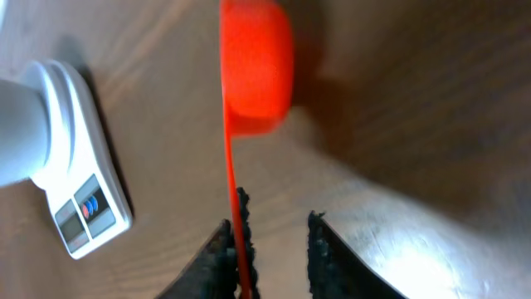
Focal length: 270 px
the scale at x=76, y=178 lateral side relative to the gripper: Left
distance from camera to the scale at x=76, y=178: 28cm
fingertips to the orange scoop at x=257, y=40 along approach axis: 4cm
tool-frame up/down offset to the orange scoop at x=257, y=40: 7cm up
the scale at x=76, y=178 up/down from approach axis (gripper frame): 7cm down
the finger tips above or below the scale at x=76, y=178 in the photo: Below
